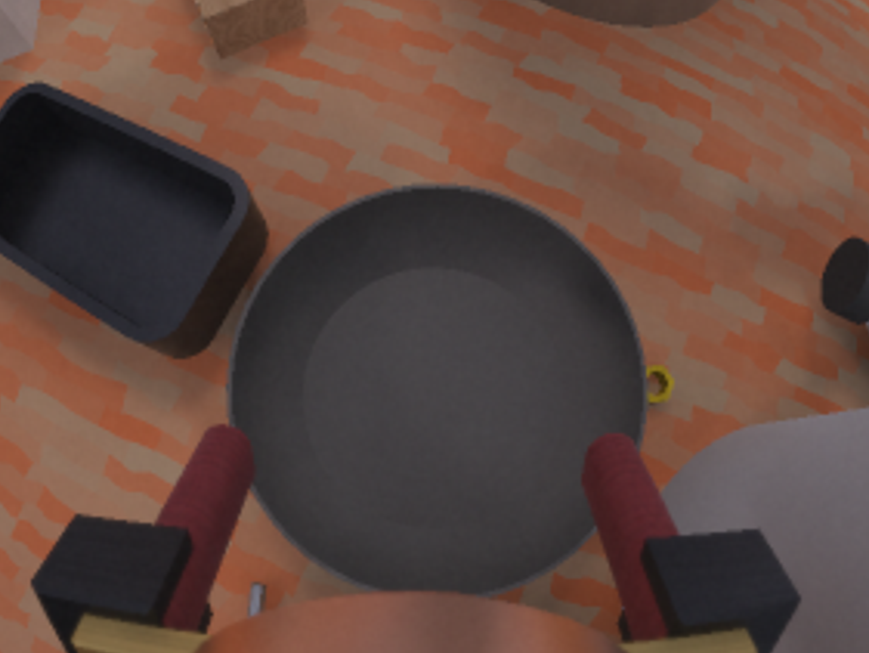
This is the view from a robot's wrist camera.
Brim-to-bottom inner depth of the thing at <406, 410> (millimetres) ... 29 mm
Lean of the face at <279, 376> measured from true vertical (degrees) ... 46 deg
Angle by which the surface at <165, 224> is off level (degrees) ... 0 deg
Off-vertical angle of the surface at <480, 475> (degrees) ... 90 deg
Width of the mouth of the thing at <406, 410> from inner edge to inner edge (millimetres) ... 122 mm
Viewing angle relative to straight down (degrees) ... 13 deg
